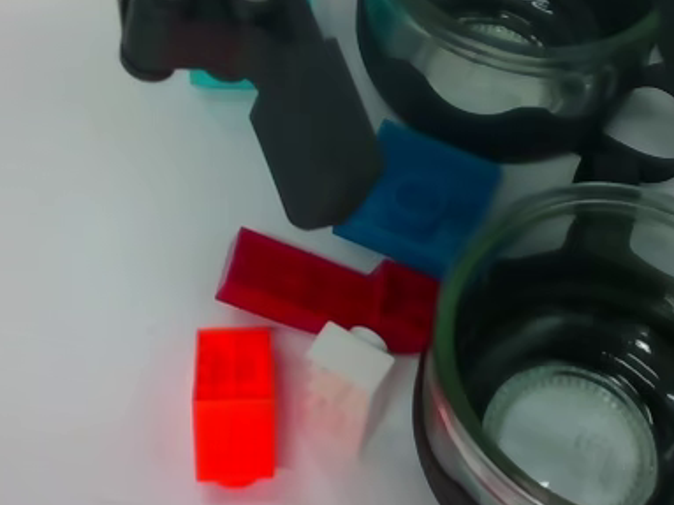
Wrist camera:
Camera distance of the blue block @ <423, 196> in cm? 25.9 cm
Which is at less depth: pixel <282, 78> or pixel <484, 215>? pixel <282, 78>
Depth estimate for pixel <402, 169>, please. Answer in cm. 26.2 cm
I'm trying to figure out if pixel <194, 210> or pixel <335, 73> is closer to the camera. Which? pixel <335, 73>
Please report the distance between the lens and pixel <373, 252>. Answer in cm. 26.0 cm
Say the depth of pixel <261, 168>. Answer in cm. 27.3 cm
